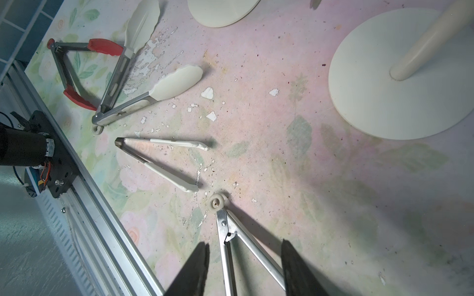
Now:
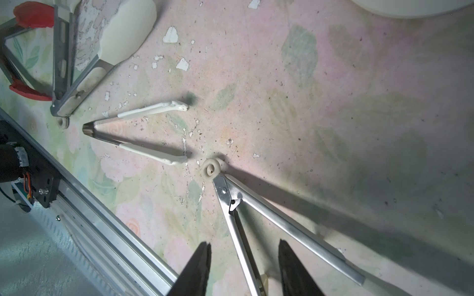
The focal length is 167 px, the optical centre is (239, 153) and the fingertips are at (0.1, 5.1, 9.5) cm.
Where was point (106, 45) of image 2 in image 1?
[158, 88]
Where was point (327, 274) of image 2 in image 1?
out of view
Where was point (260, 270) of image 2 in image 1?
out of view
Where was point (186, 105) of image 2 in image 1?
[207, 147]
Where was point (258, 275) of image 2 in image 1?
out of view
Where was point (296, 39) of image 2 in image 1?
[298, 125]
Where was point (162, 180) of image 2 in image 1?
[171, 200]
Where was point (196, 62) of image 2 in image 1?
[223, 117]
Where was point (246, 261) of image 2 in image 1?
[230, 287]
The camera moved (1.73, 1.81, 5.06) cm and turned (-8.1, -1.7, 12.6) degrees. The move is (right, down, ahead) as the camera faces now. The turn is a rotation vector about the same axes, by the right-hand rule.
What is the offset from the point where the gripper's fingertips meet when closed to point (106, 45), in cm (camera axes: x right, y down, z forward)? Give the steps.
Same point in image 1: (158, 88)
Lens distortion: small
Without the rotation = (158, 88) rotated by (8.1, 1.7, -12.6) degrees = (144, 81)
Disparity in x = 144 − 106 = 38 px
Pixels from centre = 144 − 239 = -95 px
Depth = (focal length × move right − pixels from centre × move ahead) / disparity = (167 × 1.73 − (-95) × 5.06) / 38 = (288.91 − (-480.7)) / 38 = 769.61 / 38 = 20.3 cm
Right of the camera ≈ -16.2 cm
Down from the camera ≈ -12.3 cm
From the fingertips = (right, down, depth) − fingertips = (-16.2, -12.3, 20.3) − (0.1, 5.1, 9.5) = (-16.3, -17.4, 10.8) cm
Between the fingers? no
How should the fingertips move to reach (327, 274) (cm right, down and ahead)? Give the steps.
Same point in image 1: out of view, so can't triangulate
Depth by eye ≈ 16.1 cm
Right of the camera ≈ 8.5 cm
Down from the camera ≈ 11.0 cm
From the fingertips = (right, down, depth) − fingertips = (8.5, 11.0, 16.1) − (0.1, 5.1, 9.5) = (8.4, 5.9, 6.6) cm
Between the fingers? no
